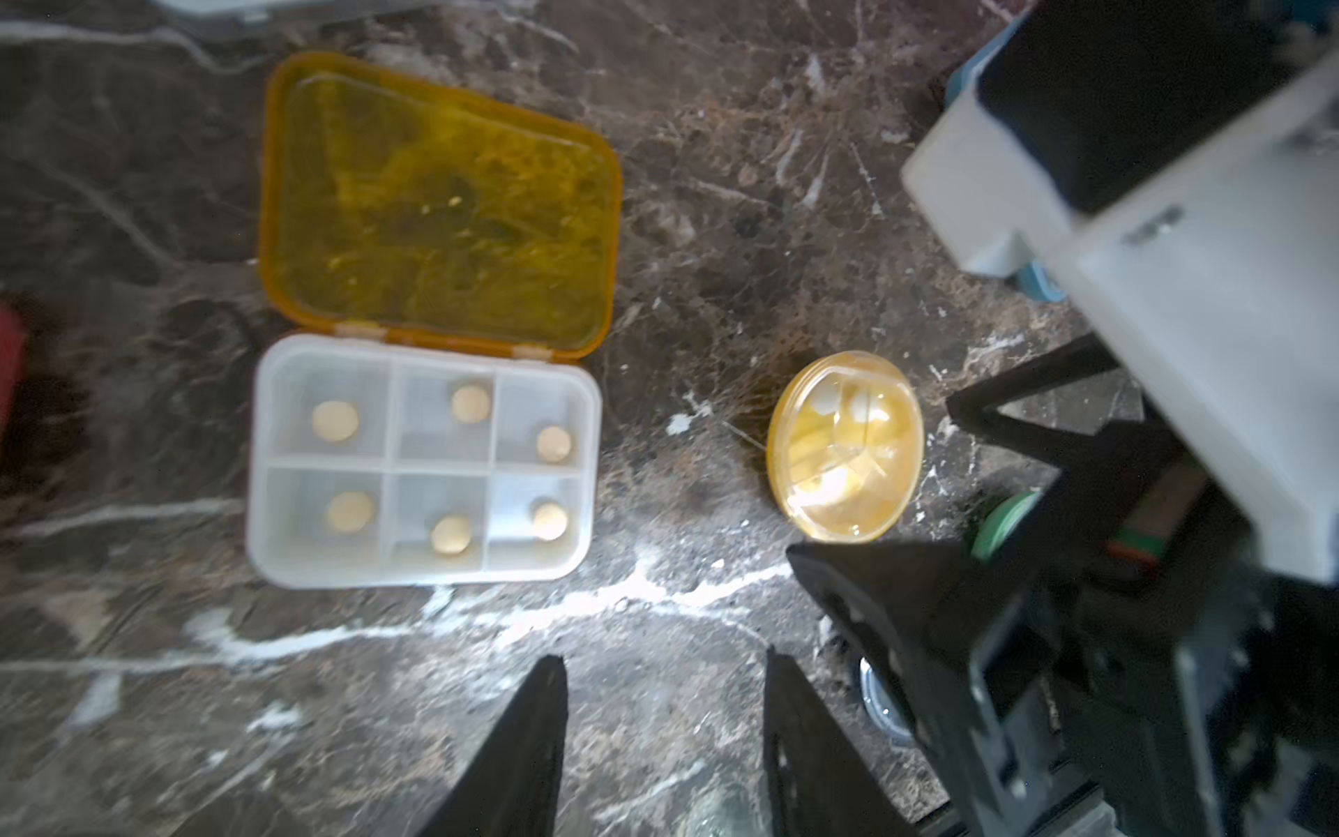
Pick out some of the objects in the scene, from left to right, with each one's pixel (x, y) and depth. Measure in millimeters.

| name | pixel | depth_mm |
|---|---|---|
| round white pill | [333, 421] | 138 |
| round white pill | [348, 513] | 141 |
| pill organizer box | [450, 254] | 152 |
| round white pill | [451, 535] | 151 |
| round white pill | [471, 403] | 152 |
| clear plastic container | [472, 469] | 157 |
| round white pill | [549, 521] | 162 |
| round white pill | [554, 444] | 161 |
| round white pill | [824, 398] | 197 |
| clear plastic container | [846, 440] | 204 |

